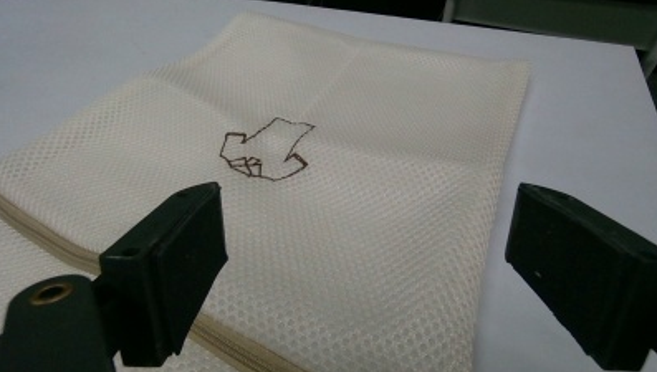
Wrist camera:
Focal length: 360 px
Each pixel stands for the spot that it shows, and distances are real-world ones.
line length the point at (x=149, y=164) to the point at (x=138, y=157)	0.5 inches
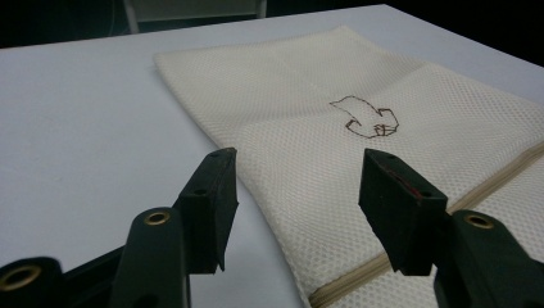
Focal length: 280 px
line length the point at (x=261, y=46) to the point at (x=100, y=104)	7.8 inches
